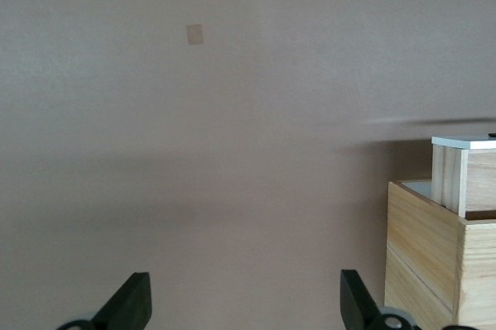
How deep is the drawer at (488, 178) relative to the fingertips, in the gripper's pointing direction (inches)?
8.2in.
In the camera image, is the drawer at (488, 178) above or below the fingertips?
Above.
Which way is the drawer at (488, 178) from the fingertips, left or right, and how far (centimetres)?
Right: 26.7cm.
